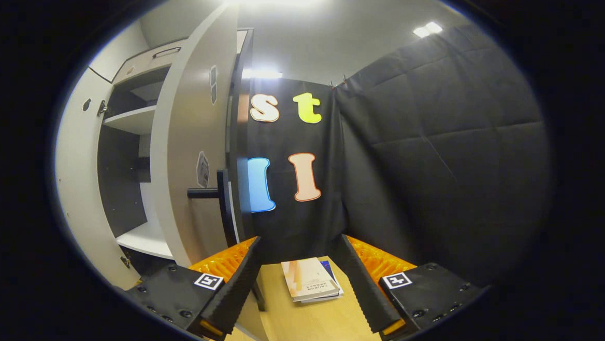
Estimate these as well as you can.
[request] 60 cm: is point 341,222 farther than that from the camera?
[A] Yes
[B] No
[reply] A
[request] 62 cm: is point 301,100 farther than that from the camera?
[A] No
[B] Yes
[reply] B
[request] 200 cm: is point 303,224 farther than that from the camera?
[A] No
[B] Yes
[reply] A
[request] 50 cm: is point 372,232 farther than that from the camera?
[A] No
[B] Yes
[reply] B
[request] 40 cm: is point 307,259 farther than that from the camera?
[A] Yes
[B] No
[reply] A
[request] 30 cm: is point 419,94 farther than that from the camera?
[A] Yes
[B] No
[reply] A
